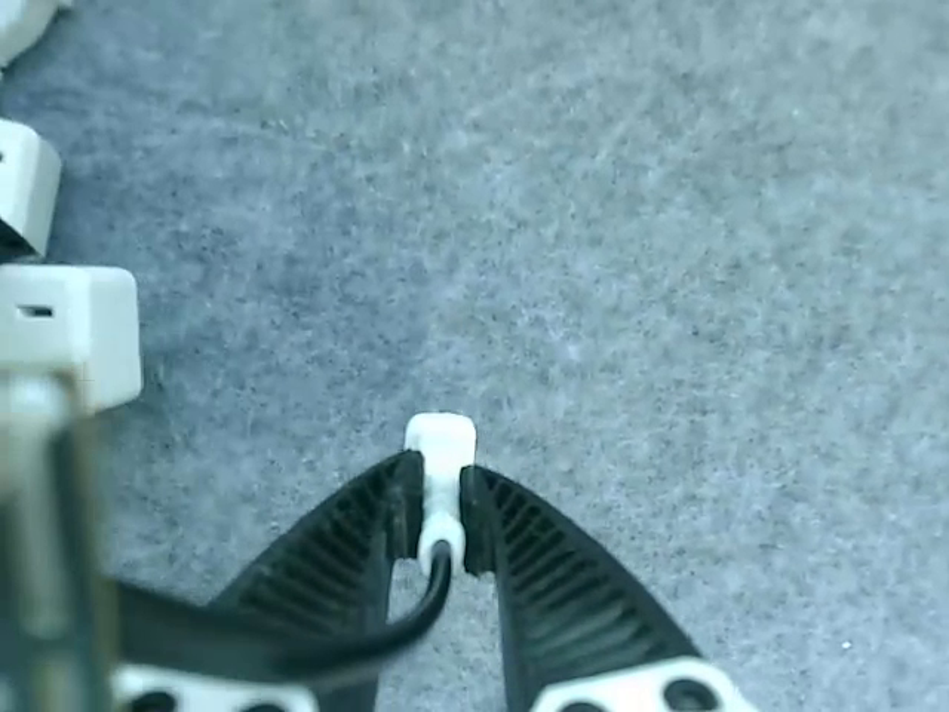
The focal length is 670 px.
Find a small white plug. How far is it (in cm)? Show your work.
Pixel: (31, 166)
Opposite edges: (31, 129), (31, 246)
Size in the image = 246 - 129 = 117 px
True size: about 2.6 cm
Distance from the camera = focal length * true size / size in the image = 670 * 2.6 / 117 = 14.9 cm
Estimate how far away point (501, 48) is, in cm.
16.3
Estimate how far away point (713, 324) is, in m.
0.168
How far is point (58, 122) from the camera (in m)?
0.162
